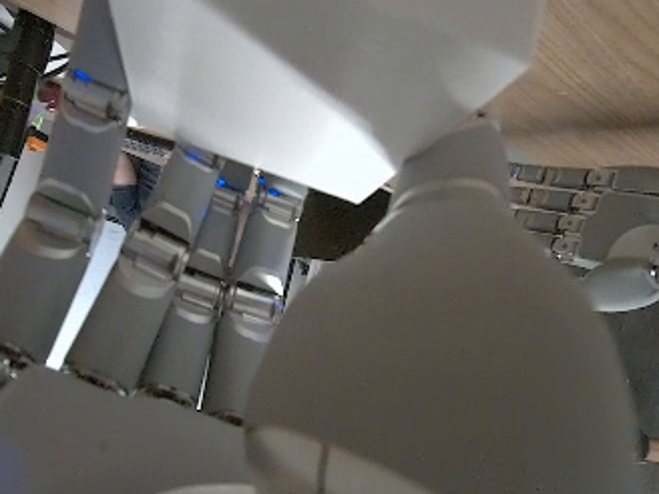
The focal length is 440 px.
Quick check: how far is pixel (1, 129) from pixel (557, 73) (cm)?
61.0 centimetres

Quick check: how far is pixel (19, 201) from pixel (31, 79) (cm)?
159.4 centimetres

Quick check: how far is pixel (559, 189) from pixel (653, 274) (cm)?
12.6 centimetres

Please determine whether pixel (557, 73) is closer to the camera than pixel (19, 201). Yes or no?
yes

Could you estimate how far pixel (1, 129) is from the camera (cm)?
52.0 centimetres

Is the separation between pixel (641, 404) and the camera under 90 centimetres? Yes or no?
no

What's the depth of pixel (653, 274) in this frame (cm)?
46.3 centimetres

